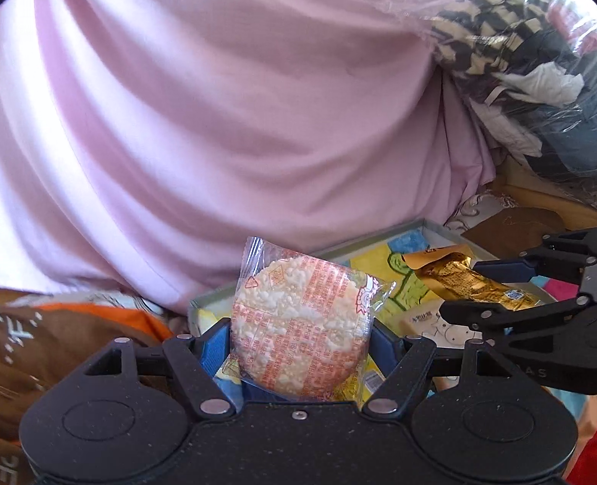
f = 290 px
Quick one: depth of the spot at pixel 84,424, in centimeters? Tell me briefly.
The distance between the lens and the spot at pixel 84,424 is 4.1 centimeters.
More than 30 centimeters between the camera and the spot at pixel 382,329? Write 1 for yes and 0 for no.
0
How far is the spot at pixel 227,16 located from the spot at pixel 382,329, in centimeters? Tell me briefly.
From the spot at pixel 227,16 to the spot at pixel 382,329 it is 37.0 centimeters.
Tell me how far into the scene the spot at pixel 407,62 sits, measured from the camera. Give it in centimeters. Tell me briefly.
The camera sees the spot at pixel 407,62 at a depth of 38.9 centimeters.
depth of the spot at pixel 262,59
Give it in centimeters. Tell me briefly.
From the viewpoint of this photo, the spot at pixel 262,59 is 30.8 centimeters away.
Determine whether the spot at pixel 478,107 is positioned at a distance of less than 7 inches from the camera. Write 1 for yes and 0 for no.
0
